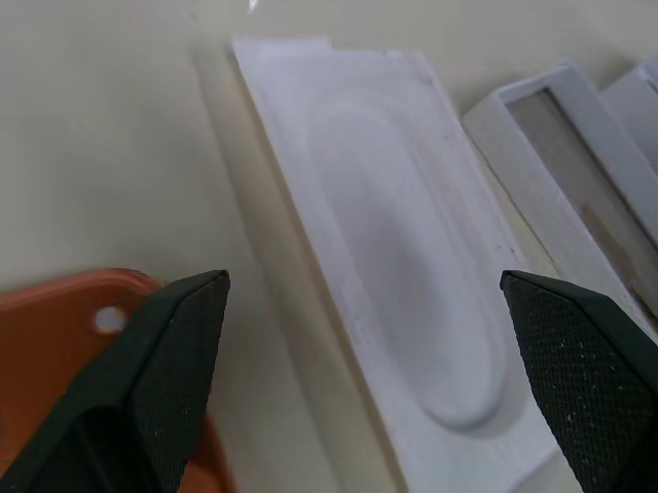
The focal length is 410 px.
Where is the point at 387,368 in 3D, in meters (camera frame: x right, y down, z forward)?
(0.020, 0.041, 0.138)

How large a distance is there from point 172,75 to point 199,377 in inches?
4.54

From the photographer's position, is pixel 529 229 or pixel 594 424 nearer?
pixel 594 424

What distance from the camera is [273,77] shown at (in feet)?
0.546

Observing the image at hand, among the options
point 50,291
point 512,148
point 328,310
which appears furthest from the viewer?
point 512,148

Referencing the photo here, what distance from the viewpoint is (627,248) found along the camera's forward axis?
22.9cm

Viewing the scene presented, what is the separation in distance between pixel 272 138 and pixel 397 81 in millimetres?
82

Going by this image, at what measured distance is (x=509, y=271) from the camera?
10.1 cm

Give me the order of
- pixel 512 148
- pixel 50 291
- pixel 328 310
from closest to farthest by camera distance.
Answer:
pixel 50 291 → pixel 328 310 → pixel 512 148

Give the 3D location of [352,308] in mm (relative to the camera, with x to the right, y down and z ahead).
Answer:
(8, 21, 140)

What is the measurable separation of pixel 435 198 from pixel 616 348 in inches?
4.82

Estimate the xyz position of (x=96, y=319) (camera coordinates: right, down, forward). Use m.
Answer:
(-0.058, 0.018, 0.099)

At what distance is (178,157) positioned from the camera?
135mm

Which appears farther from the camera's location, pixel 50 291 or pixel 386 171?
pixel 386 171

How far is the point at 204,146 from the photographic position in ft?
0.463

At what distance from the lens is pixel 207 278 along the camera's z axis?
0.301 feet

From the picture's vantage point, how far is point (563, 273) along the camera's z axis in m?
0.205

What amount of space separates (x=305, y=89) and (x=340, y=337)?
10.4cm

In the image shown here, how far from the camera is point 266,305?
12.8 centimetres

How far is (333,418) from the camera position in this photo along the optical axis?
0.407ft

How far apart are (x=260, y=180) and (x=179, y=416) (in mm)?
93

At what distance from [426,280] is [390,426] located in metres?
0.057
